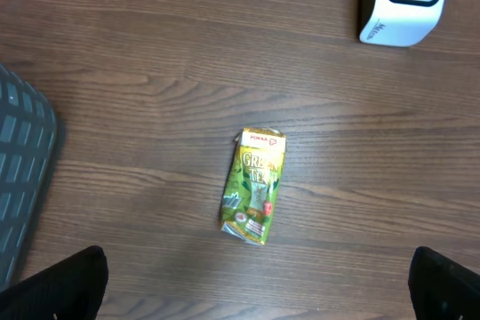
Operator: If you spun the picture half a turn, which of the white scanner or the packet at (253, 181) would sit higher in the frame?
[a] the white scanner [b] the packet
Robot: b
Operator: Suppose the photo fades out column by column, beginning on the right. Is the white scanner gone before the middle of the picture?
[a] yes [b] no
Robot: a
Operator: Would turning the camera to the left make the white scanner drift toward the edge of the frame?
[a] yes [b] no
Robot: a
Operator: If the picture loses rows of pixels from its bottom, does the packet at (253, 181) outlast the white scanner?
[a] no [b] yes
Robot: a
